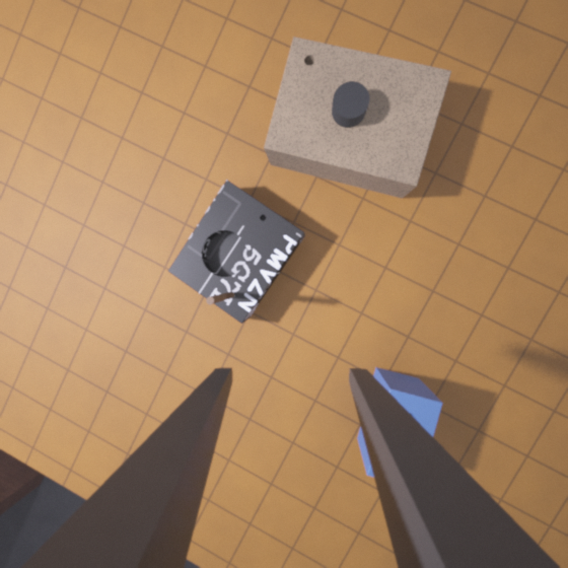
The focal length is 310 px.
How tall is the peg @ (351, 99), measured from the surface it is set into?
Around 0.013 m
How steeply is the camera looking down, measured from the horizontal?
Around 84 deg
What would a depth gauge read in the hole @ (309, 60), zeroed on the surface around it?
Around 0.006 m
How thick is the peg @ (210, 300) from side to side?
Around 0.005 m
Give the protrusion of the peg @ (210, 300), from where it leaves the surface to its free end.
Around 0.047 m
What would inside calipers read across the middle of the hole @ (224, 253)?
Around 0.035 m
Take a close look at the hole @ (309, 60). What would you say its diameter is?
Around 0.007 m
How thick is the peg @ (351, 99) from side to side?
Around 0.023 m
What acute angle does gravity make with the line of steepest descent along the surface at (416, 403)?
Around 89 deg
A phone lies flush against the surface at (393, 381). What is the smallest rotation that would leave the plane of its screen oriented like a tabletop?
Around 90 deg
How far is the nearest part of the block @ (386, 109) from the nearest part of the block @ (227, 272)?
Around 0.031 m
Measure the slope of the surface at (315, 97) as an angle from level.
Around 0 deg
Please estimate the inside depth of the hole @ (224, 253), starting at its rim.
Around 0.010 m
